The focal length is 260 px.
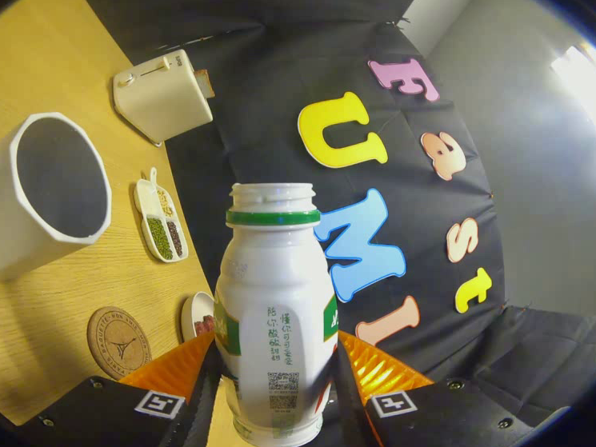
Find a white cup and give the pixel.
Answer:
[29, 197]

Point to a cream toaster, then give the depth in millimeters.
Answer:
(165, 95), 385 millimeters

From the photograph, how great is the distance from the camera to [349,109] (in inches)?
35.57

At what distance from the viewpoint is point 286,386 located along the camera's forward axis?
0.302 ft

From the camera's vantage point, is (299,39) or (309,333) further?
(299,39)

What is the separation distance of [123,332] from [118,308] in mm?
31

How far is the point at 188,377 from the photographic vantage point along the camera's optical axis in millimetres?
79

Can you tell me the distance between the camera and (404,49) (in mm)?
991

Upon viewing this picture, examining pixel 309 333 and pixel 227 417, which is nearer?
pixel 309 333

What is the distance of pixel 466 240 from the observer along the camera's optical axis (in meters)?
0.977

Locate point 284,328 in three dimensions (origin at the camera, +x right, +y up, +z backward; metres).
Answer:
(-0.005, -0.044, -0.090)

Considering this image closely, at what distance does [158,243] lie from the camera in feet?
1.253

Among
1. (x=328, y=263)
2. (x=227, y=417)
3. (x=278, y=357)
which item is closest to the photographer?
(x=278, y=357)

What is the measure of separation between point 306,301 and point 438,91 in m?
1.398

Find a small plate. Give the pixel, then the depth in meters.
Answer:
(198,317), 0.412 meters

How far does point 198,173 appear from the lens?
2.572 ft

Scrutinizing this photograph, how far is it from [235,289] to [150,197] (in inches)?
16.36

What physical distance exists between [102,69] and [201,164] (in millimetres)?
493

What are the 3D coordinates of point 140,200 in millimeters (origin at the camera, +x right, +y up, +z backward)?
(-257, 46, -374)

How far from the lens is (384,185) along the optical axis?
90.4 cm
